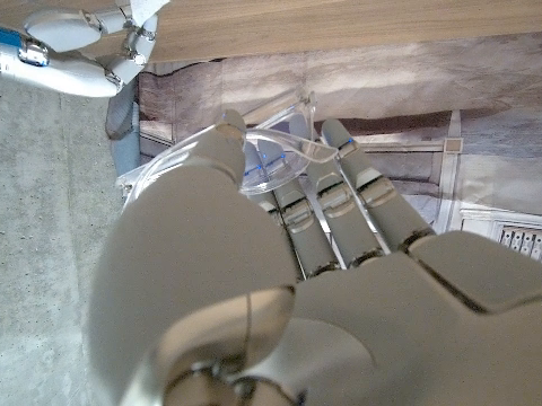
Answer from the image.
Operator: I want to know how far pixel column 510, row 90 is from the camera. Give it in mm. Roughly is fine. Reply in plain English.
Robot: 408 mm or so.
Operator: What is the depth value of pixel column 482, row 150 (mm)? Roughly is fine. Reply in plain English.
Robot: The camera is 421 mm from pixel column 482, row 150.
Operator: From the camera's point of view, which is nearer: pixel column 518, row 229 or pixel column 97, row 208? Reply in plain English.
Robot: Pixel column 518, row 229, it seems.
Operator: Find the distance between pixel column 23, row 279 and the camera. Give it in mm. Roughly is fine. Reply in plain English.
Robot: 726 mm, roughly.
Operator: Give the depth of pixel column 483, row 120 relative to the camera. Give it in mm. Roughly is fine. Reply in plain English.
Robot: Roughly 421 mm.
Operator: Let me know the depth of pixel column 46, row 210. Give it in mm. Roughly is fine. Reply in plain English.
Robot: Somewhere near 751 mm.
